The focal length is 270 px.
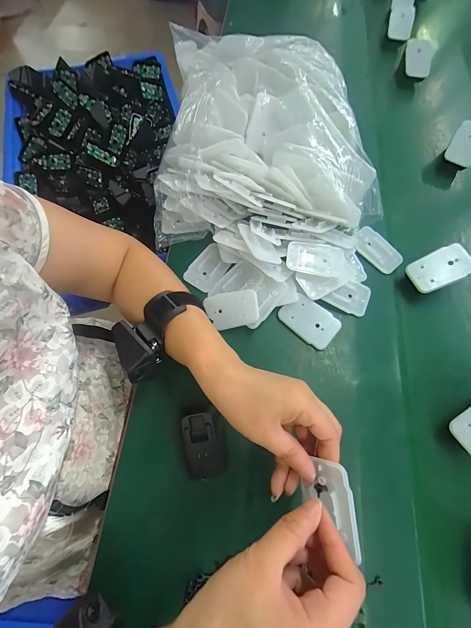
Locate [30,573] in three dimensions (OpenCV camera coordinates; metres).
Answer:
(-0.192, 0.243, 0.252)

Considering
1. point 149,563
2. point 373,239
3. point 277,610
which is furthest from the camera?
point 373,239

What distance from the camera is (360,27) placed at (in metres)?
0.568

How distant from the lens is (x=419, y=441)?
0.291 metres

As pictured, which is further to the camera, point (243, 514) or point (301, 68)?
point (301, 68)

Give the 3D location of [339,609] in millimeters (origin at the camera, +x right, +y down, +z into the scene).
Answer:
(60, 171, 155)

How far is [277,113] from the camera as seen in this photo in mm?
329

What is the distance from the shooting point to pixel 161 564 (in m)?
0.242

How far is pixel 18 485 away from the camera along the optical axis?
194 millimetres

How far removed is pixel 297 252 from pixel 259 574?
29.5cm

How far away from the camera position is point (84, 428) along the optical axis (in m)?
0.295

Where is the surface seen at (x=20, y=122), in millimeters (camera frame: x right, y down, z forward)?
(-465, -413, 581)

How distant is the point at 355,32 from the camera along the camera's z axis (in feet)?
1.931

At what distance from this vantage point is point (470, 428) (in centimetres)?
26.6

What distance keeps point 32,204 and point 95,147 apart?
420 mm

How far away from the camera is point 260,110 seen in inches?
13.24

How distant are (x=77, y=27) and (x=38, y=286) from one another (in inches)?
82.23

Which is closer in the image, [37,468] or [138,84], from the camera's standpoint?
[37,468]

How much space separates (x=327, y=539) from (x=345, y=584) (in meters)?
0.023

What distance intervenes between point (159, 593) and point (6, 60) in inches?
80.85

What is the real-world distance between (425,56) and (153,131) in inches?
20.31

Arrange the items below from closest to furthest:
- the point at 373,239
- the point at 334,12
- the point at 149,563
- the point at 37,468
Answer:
the point at 37,468 → the point at 149,563 → the point at 373,239 → the point at 334,12

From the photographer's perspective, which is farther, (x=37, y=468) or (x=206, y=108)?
(x=206, y=108)
